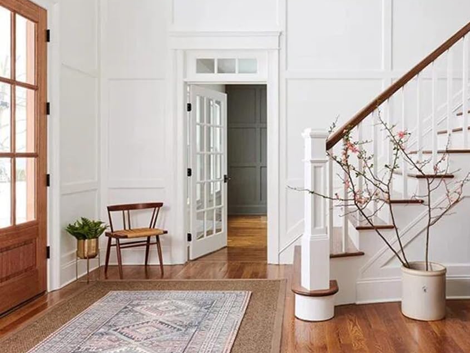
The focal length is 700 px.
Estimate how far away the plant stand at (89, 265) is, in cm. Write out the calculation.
Edge pixels: (76, 251), (76, 279)
Physical size: about 27.2 cm
Size in the image = 279 - 251 = 28 px
Distance = focal length * physical size / size in the image = 700 * 27.2 / 28 = 680.0 cm
